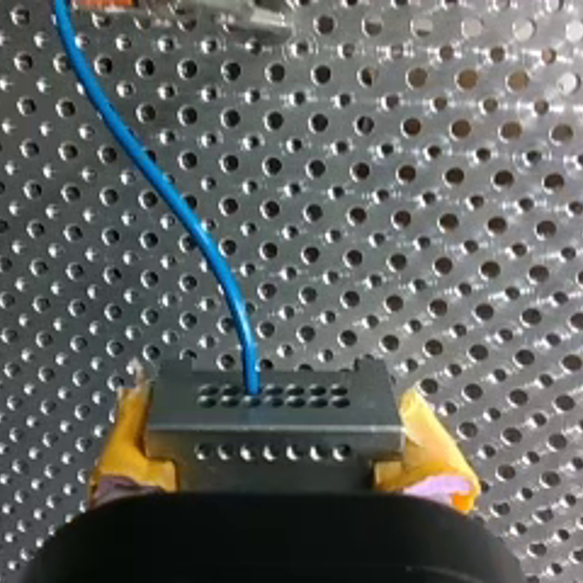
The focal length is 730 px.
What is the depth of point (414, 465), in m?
0.125
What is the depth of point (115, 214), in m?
0.356
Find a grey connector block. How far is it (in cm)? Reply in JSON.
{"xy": [297, 438], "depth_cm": 12.5}
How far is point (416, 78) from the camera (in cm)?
30.8
